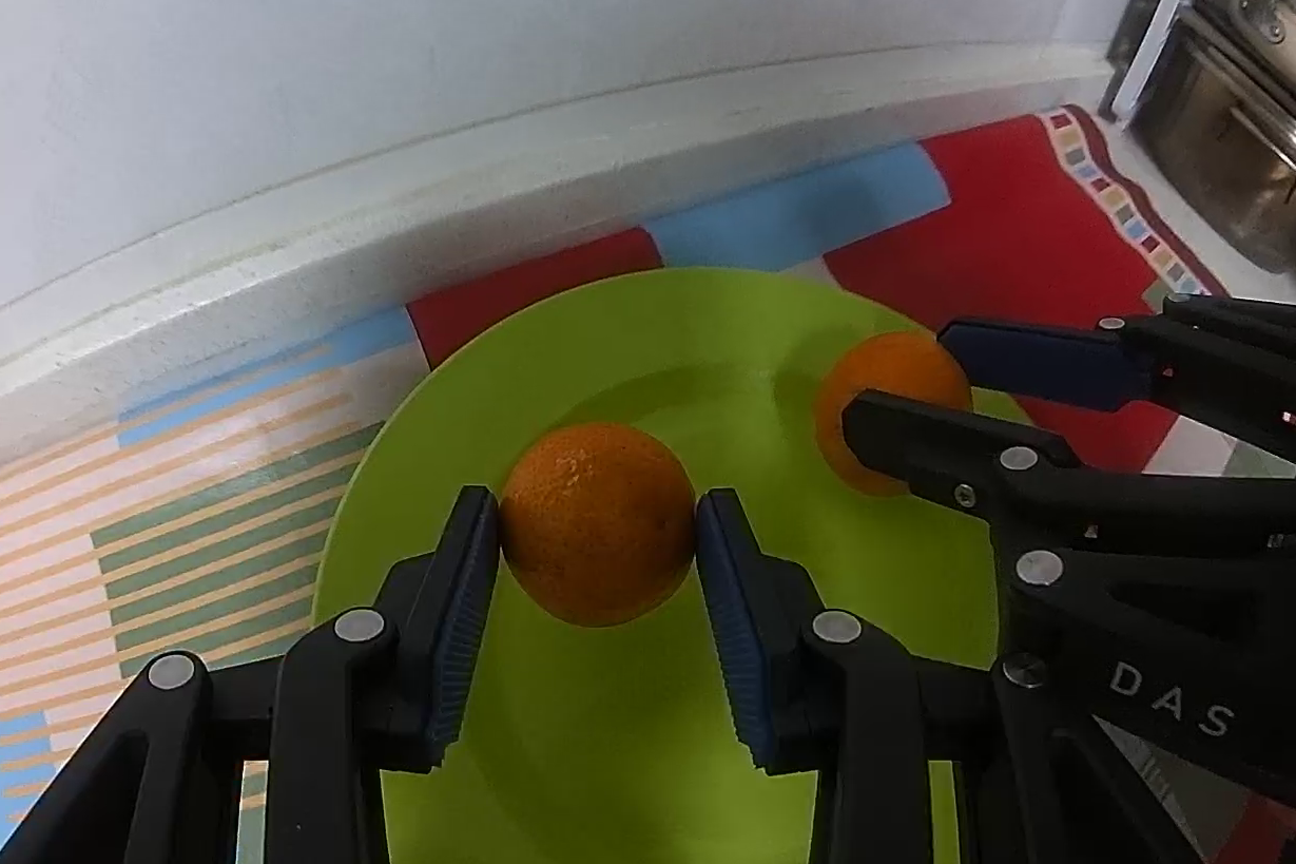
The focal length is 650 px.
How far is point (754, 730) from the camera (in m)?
0.068
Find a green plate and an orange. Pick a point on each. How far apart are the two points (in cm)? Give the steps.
Green plate: at (595, 836), depth ~ 11.7 cm
Orange: at (595, 507), depth ~ 10.6 cm
Gap in the image plane ~ 8.6 cm
Depth gap = 11.7 - 10.6 = 1.1 cm
Distance = sqrt(gap in the image plane**2 + depth gap**2) = sqrt(8.6**2 + 1.1**2) = 8.7 cm
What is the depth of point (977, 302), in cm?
23.3
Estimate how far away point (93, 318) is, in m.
0.154
